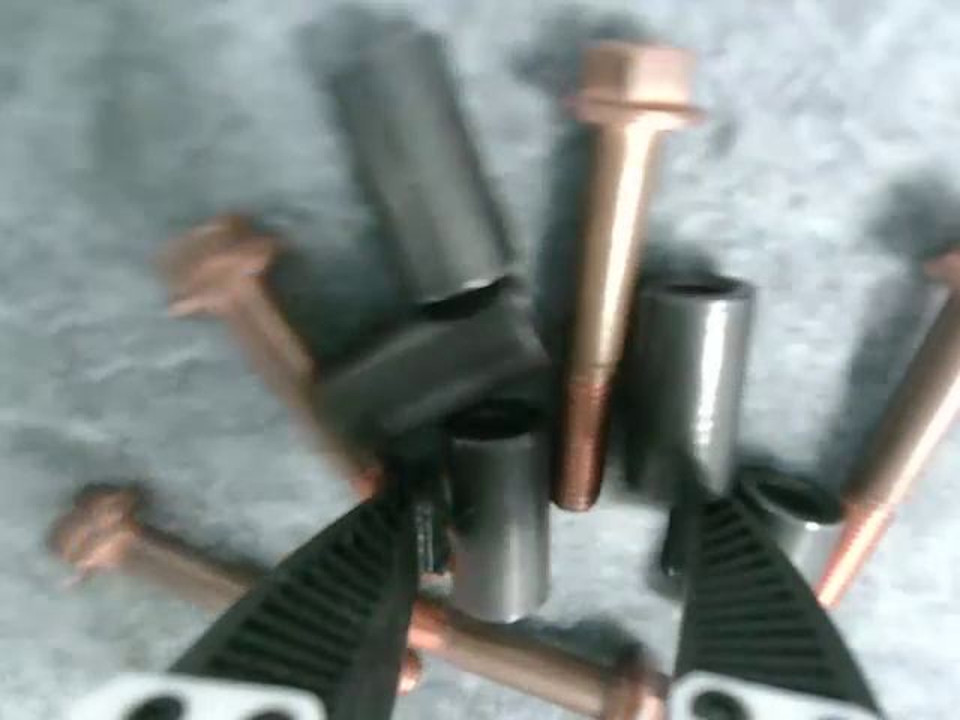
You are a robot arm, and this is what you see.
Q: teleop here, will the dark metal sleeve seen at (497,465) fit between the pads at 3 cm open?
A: Yes
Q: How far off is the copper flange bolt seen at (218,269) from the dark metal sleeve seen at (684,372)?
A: 7.2 cm
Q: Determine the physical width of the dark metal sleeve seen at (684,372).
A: 1.7 cm
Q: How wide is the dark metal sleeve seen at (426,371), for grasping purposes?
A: 1.6 cm
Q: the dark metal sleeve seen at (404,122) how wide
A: 1.6 cm
